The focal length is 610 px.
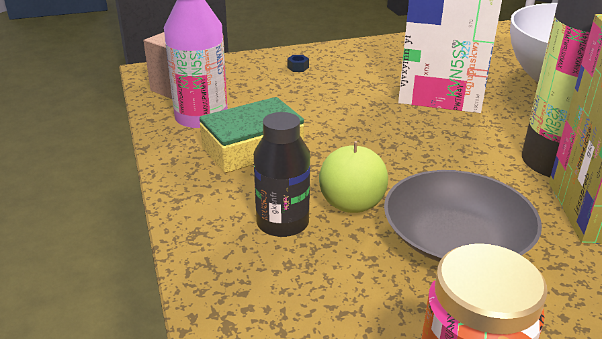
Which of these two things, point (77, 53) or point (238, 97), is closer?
point (238, 97)

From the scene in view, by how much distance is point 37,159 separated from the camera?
6.177 ft

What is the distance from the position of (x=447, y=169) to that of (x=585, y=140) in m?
0.14

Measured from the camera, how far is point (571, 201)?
54.4 cm

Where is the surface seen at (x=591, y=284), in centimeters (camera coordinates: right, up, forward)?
(22.9, -9.1, 48.1)

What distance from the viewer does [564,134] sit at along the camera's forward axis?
564mm

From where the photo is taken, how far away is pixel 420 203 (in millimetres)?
554

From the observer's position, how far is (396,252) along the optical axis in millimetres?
512

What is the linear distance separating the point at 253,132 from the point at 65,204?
1.25 m

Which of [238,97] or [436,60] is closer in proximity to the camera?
[436,60]

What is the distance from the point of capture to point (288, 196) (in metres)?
0.51

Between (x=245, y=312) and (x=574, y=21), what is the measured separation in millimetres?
372

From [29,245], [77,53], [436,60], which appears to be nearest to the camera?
[436,60]

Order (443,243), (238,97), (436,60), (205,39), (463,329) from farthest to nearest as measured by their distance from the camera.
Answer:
(238,97)
(436,60)
(205,39)
(443,243)
(463,329)

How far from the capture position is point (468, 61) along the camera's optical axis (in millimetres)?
690

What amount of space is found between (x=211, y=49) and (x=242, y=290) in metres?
0.28

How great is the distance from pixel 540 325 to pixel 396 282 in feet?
0.56

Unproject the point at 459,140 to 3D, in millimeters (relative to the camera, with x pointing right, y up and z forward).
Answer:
(173, 32, 668)

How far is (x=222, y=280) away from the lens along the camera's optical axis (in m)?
0.48

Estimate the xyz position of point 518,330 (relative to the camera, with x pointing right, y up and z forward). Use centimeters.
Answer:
(10.9, -8.1, 30.8)

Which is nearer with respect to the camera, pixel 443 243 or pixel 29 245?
pixel 443 243

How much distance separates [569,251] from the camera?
1.688 feet

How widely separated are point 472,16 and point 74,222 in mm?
1281
